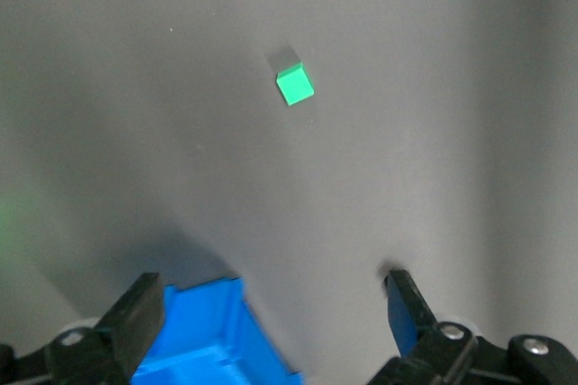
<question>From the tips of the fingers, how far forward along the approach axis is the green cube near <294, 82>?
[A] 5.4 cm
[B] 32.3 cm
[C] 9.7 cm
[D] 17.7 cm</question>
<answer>[B] 32.3 cm</answer>
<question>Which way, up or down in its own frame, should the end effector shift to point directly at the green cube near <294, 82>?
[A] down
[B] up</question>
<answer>[B] up</answer>
